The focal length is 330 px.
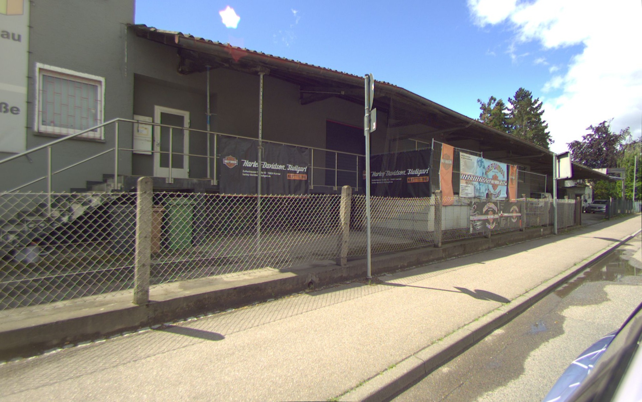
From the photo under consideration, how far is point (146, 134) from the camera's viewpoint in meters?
8.61

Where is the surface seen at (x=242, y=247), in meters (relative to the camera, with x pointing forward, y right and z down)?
(7.44, -1.66, 1.08)

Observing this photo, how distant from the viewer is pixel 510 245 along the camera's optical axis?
390 inches

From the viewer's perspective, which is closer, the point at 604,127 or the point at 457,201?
the point at 457,201

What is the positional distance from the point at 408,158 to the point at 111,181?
7585 millimetres

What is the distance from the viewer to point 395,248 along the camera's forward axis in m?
7.81

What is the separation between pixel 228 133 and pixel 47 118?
382 centimetres

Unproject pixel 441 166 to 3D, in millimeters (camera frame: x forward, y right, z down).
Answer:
(9844, 3715, -862)

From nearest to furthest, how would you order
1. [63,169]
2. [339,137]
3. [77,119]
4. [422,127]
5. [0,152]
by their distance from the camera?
[63,169]
[0,152]
[77,119]
[339,137]
[422,127]

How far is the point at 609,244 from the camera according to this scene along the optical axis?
1097 cm

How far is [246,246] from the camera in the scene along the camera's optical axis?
7544 mm

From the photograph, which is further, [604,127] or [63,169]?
[604,127]

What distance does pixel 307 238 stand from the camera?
9080 mm

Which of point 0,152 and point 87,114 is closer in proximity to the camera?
point 0,152

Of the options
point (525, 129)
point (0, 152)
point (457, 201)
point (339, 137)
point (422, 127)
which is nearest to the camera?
point (0, 152)

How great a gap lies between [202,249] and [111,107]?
157 inches

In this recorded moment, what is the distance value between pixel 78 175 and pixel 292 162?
496 cm

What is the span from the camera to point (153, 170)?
8.84 meters

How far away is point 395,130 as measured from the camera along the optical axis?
15203mm

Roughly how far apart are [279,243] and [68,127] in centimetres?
535

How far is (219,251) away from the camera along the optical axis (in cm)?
685

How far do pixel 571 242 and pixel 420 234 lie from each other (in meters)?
5.67

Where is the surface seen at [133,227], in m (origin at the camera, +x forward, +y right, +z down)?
(6.50, -3.58, 0.57)
